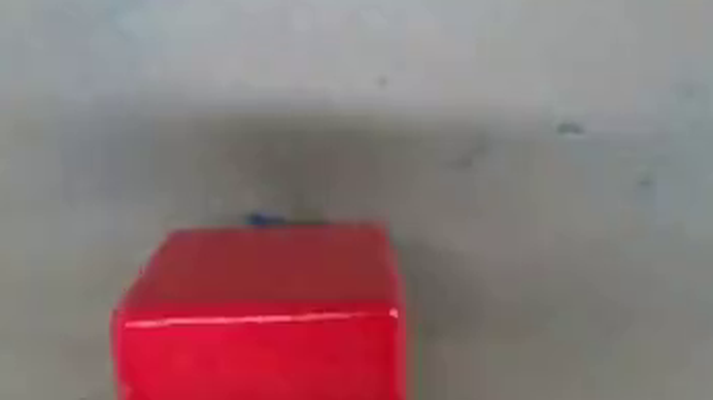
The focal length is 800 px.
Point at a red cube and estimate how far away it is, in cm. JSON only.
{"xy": [256, 335], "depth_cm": 11.9}
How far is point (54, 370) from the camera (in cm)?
26.6
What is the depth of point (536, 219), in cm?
26.1
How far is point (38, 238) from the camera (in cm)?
25.9
